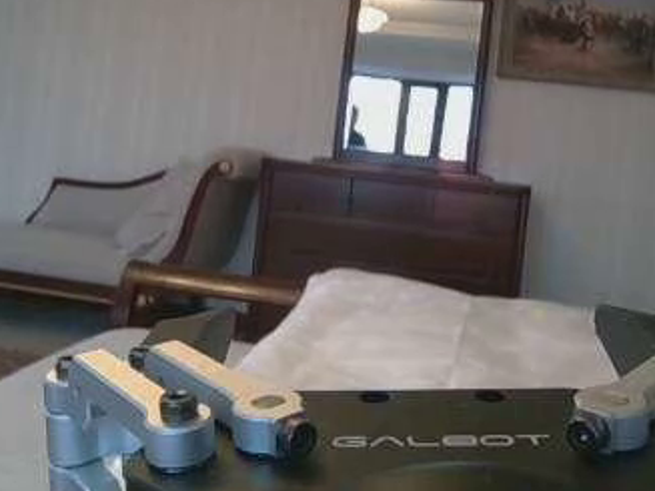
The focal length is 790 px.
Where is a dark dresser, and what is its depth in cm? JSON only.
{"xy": [439, 229], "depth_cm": 332.0}
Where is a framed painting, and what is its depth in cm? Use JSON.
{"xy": [585, 21], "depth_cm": 373.8}
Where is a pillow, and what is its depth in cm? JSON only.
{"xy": [145, 235], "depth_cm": 335.8}
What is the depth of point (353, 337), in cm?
122.5
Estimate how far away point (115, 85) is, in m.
3.96
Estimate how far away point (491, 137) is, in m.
3.77
